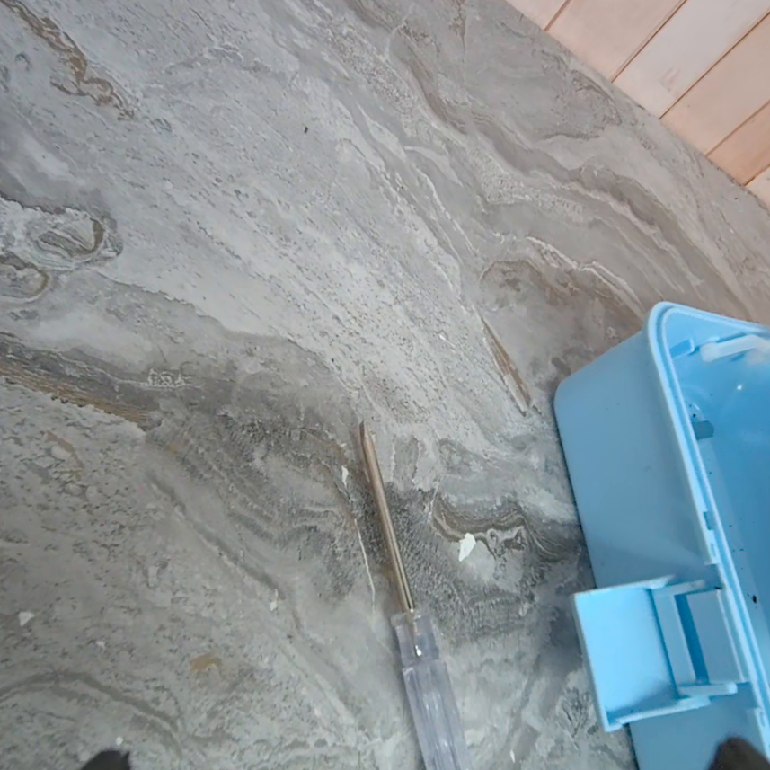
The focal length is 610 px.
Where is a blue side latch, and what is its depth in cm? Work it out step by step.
Location: (655, 628)
Opposite edges: (588, 664), (730, 628)
Size in pixels = √((730 - 588)² + (664 - 628)²) = 146 px
Physical size ≈ 5.5 cm
Depth = focal length · physical size / size in pixels = 610 · 5.5 / 146 = 23.0 cm
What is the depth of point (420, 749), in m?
0.219
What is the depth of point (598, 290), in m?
0.380
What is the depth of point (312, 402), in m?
0.241
